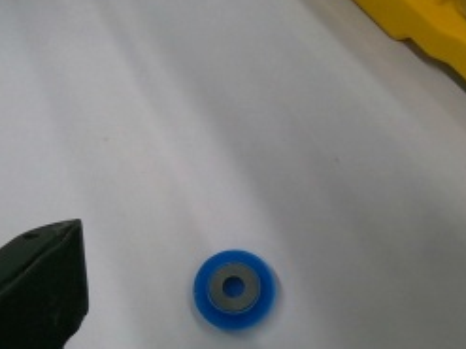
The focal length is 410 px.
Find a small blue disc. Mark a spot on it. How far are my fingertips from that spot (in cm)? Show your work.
Where the fingertips would meet: at (277, 225), depth ≈ 11.2 cm
Small blue disc: at (234, 283), depth ≈ 15.1 cm
Forward = object depth - fingertip depth = 15.1 - 11.2 = 3.9 cm
Right of the fingertips ≈ -1.2 cm
Down from the fingertips ≈ 2.4 cm
Total distance = sqrt(forward^2 + right^2 + down^2) = sqrt(3.9^2 + (-1.2)^2 + 2.4^2) = 4.7 cm
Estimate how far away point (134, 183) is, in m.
0.17
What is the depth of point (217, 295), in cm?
14.7
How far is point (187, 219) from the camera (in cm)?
16.7
